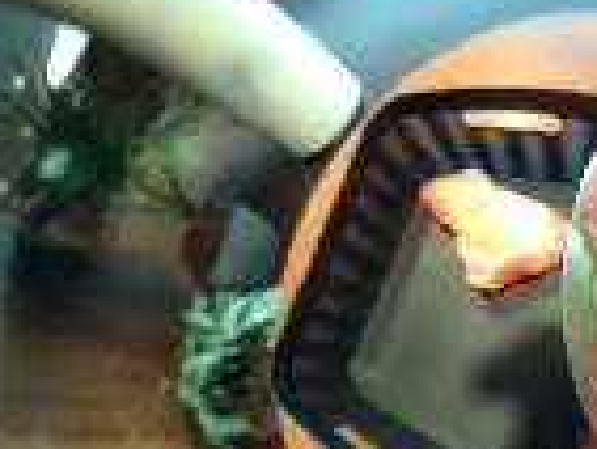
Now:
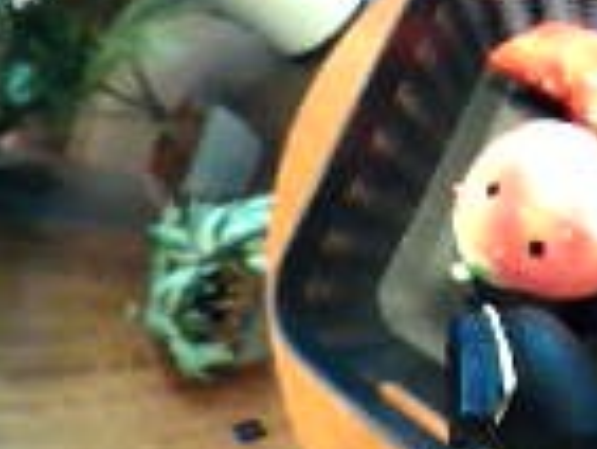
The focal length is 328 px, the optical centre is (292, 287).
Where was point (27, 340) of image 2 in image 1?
[68, 407]
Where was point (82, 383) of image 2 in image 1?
[115, 446]
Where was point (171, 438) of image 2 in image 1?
out of view
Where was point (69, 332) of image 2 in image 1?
[106, 402]
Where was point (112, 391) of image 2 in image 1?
out of view
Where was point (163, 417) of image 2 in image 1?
out of view
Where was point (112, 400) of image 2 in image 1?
out of view
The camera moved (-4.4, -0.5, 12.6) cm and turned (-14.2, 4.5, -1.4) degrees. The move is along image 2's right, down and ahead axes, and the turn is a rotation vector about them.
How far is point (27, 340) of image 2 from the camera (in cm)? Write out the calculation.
In image 1: (68, 407)
Lens distortion: too large to triangulate
Depth ≈ 72.3 cm
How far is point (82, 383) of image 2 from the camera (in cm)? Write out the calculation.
In image 1: (115, 446)
Lens distortion: too large to triangulate
Depth ≈ 72.9 cm
